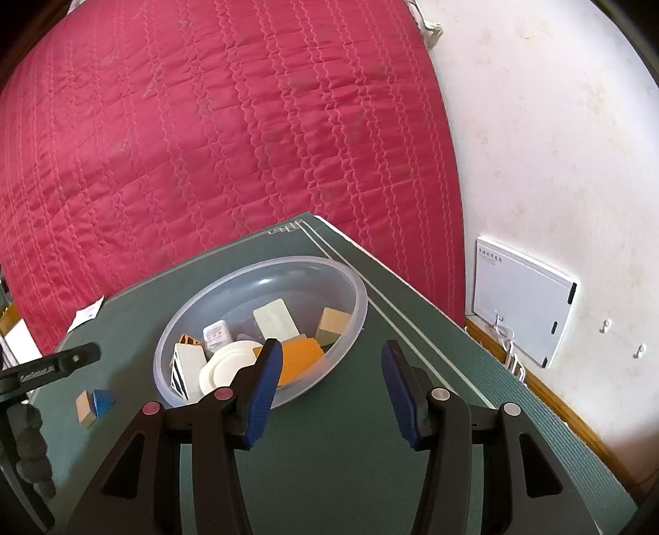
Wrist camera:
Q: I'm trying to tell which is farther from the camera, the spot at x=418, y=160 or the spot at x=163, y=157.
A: The spot at x=418, y=160
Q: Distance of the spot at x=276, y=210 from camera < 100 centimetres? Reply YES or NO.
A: YES
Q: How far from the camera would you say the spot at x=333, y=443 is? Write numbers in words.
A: Fourteen centimetres
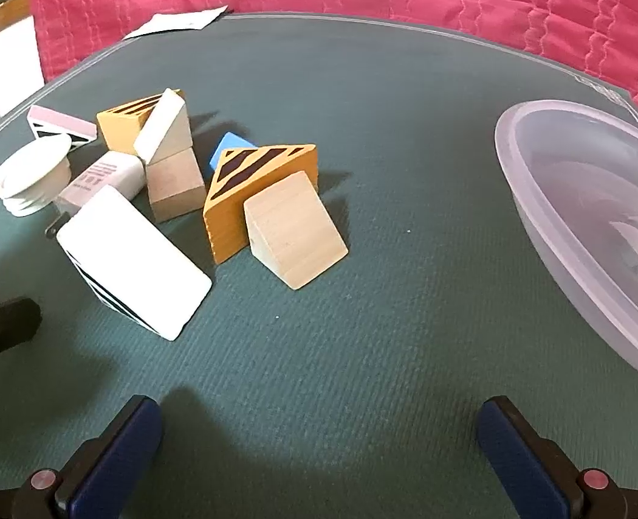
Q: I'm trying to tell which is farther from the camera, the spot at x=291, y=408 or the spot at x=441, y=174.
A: The spot at x=441, y=174
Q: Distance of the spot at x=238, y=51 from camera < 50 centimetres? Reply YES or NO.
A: YES
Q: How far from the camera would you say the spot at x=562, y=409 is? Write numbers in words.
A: Eleven centimetres
